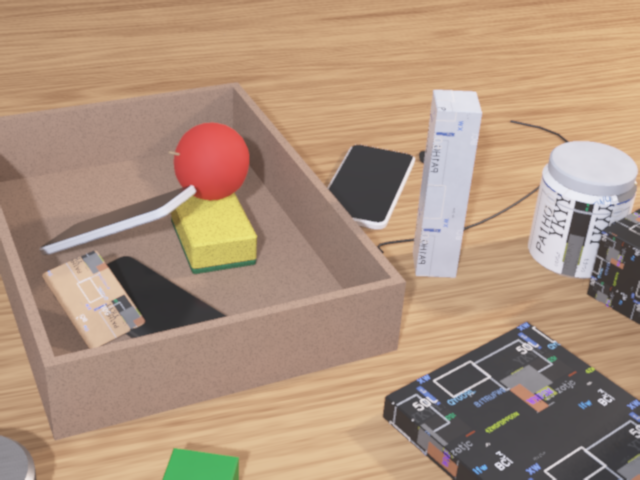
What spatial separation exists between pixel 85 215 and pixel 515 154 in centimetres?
50.2

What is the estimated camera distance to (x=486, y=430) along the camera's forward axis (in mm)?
788

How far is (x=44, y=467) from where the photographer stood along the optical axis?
2.506 ft

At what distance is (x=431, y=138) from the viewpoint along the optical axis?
3.016ft

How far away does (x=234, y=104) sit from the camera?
1.148 meters

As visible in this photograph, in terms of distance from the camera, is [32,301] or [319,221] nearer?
[32,301]

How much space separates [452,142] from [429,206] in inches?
2.73

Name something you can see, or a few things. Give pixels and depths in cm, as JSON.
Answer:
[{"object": "jar", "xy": [579, 205], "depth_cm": 95.0}, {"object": "phone", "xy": [371, 183], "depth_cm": 111.3}]

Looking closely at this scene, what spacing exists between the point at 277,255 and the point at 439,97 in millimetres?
225

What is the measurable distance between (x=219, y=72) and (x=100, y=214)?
1.205ft

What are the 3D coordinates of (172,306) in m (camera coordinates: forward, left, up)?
(0.913, 0.132, -0.060)

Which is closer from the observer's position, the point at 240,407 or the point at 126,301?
the point at 240,407

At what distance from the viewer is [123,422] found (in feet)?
2.647

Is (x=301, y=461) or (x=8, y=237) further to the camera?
(x=8, y=237)

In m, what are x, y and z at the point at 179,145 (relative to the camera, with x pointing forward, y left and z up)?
(0.986, 0.136, 0.091)

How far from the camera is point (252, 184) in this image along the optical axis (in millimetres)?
1108

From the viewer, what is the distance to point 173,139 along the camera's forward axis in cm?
114.6

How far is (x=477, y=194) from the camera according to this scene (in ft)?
3.681
